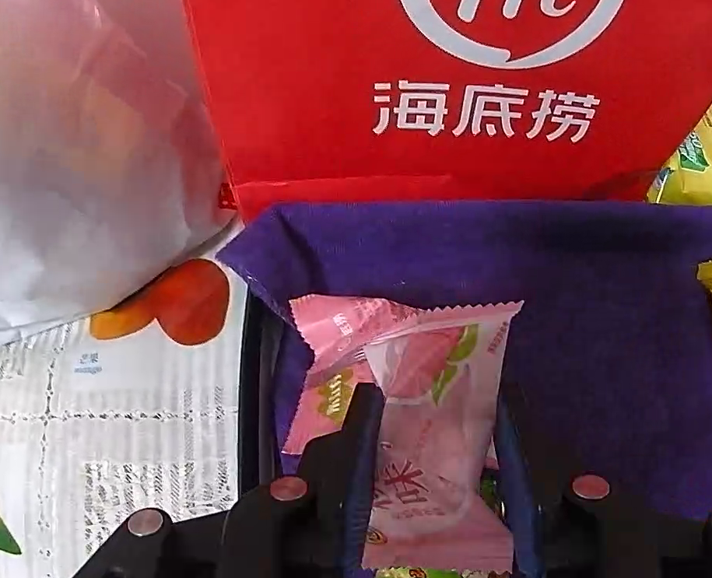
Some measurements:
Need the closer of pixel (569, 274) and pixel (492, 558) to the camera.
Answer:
pixel (492, 558)
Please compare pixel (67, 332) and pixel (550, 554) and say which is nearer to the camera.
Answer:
pixel (550, 554)
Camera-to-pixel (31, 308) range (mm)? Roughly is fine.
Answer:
197
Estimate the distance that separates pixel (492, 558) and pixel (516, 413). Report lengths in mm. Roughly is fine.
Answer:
40
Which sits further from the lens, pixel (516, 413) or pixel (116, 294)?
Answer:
pixel (116, 294)
